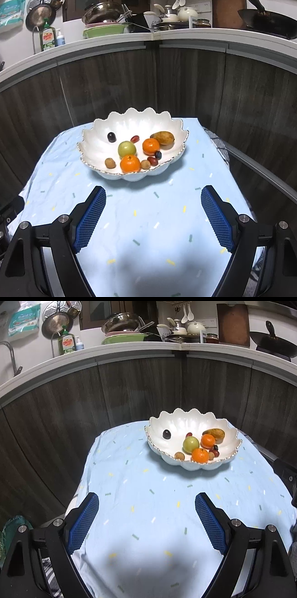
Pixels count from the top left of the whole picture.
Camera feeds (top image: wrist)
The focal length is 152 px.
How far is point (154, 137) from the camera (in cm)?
41.1
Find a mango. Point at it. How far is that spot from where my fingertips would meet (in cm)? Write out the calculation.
Where the fingertips would meet: pixel (154, 187), depth ~ 12.9 cm
Mango: pixel (163, 137), depth ~ 39.0 cm
Ahead = object depth - fingertip depth = 39.0 - 12.9 = 26.1 cm
Right of the fingertips ~ 2.6 cm
Down from the fingertips ~ -5.8 cm
Straight-line distance = sqrt(ahead**2 + right**2 + down**2) = sqrt(26.1**2 + 2.6**2 + (-5.8)**2) = 26.9 cm
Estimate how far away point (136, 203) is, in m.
0.298
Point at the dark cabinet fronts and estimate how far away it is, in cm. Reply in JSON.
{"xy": [200, 88], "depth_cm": 51.4}
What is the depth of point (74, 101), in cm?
55.6
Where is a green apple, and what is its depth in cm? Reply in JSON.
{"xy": [127, 148], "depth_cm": 37.2}
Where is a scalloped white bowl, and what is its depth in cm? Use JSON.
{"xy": [102, 137], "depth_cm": 45.0}
